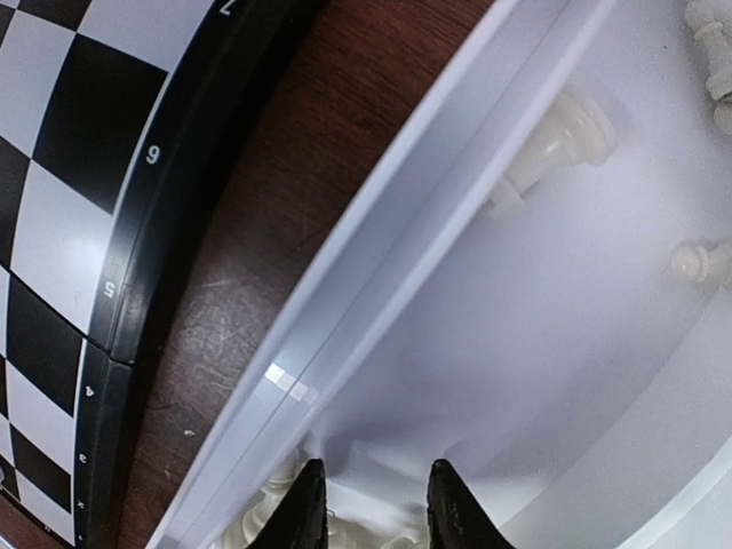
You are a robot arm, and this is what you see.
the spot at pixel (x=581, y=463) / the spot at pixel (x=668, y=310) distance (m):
0.05
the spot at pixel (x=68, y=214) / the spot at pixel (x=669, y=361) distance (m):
0.15
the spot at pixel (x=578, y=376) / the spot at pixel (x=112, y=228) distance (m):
0.11
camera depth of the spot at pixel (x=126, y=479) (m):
0.10
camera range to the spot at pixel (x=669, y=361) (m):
0.08
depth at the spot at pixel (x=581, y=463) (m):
0.09
